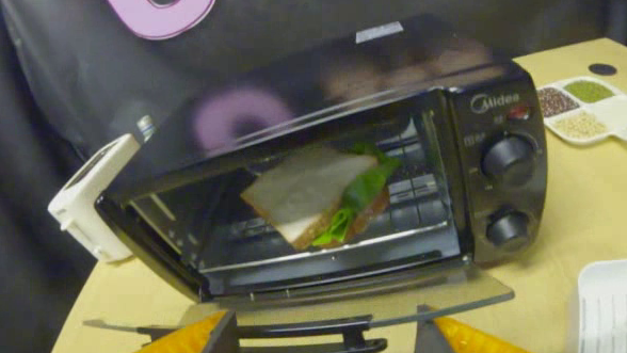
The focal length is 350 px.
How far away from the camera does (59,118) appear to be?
0.743 metres

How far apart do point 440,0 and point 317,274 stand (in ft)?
1.915

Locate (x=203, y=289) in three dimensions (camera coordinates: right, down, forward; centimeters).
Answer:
(-11.2, 12.9, 32.2)

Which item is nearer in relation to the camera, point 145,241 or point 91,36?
point 145,241

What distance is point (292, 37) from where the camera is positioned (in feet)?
2.056

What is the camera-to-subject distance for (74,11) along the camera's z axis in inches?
22.97

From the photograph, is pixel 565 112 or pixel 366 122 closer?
pixel 366 122

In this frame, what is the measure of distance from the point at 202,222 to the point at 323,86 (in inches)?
7.98

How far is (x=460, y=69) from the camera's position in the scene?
0.629 ft

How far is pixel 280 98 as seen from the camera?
26.2 cm

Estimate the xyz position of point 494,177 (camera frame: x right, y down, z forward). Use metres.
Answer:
(0.113, 0.000, 0.199)

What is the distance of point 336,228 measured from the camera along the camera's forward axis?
268mm

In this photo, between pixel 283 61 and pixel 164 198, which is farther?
pixel 283 61

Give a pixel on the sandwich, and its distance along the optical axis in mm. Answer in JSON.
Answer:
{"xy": [322, 193], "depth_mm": 292}

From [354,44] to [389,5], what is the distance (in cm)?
33.7

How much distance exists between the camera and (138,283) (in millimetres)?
450

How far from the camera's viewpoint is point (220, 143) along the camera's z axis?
0.235m

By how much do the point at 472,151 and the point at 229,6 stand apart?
1.935ft

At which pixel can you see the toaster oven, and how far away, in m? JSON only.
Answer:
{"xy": [386, 102], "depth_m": 0.191}
